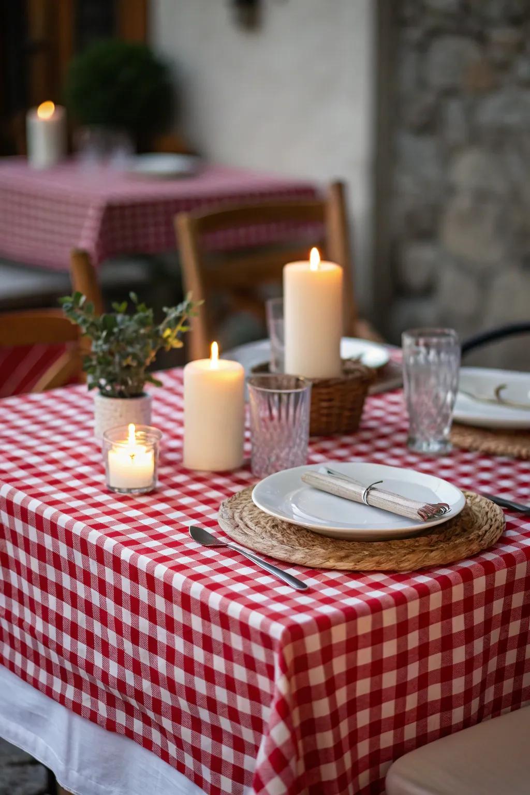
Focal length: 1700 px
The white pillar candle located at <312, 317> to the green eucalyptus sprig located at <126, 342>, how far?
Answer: Around 0.9 feet.
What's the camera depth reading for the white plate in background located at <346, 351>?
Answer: Estimated at 9.2 feet.
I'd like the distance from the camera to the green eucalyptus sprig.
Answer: I'd say 7.7 feet.
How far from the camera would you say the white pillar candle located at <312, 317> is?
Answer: 8.0 feet from the camera.
